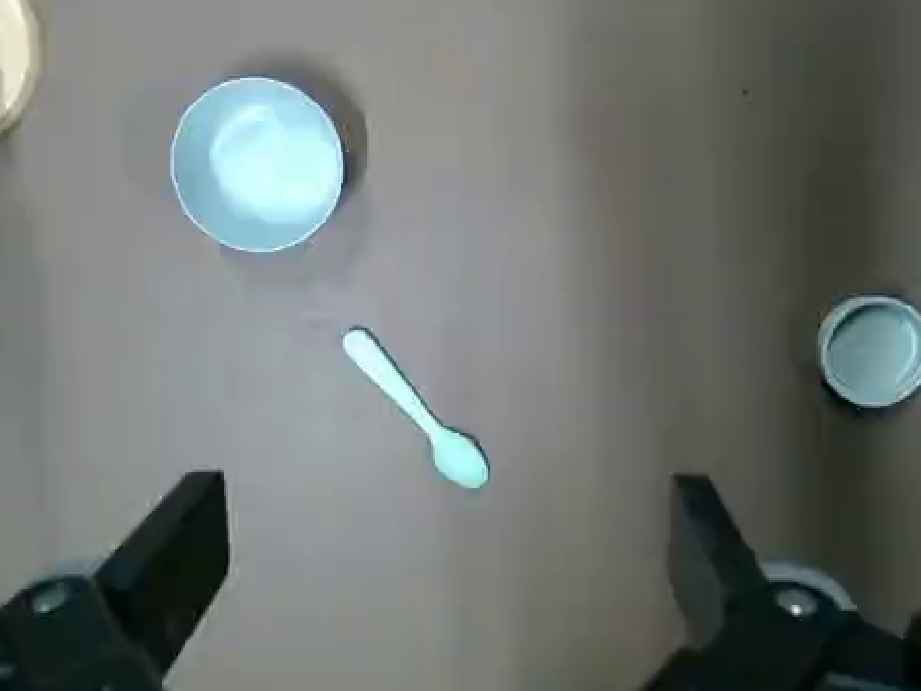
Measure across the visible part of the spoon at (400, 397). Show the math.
Actual span ≈ 15.7 cm
Endpoints: (344, 339), (482, 482)
Span in pixels = √((482 - 344)² + (482 - 339)²) = 199 px
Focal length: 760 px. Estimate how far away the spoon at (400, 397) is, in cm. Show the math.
Distance = focal length × actual span / span in pixels = 760 × 15.7 / 199 = 60.0 cm
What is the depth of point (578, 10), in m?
0.56
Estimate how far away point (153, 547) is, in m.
0.11
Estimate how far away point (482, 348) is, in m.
0.59
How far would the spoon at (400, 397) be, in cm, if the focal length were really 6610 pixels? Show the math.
Distance = focal length × actual span / span in pixels = 6610 × 15.7 / 199 = 521.5 cm
